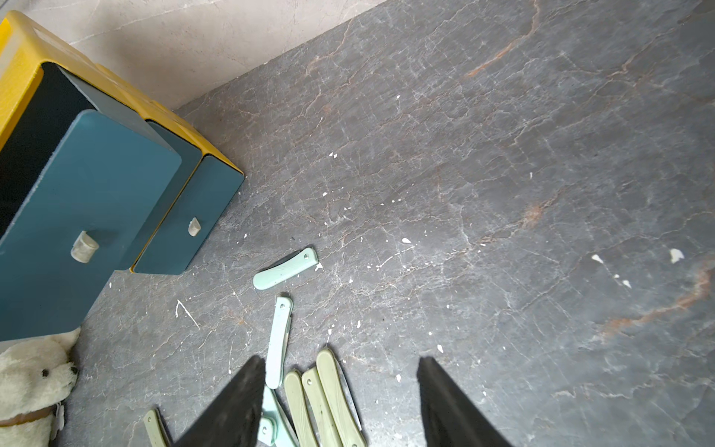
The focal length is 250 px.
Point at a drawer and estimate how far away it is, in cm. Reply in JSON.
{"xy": [212, 187], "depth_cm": 35.8}
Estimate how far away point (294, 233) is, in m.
0.336
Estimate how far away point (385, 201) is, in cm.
29.7
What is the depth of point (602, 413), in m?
0.192
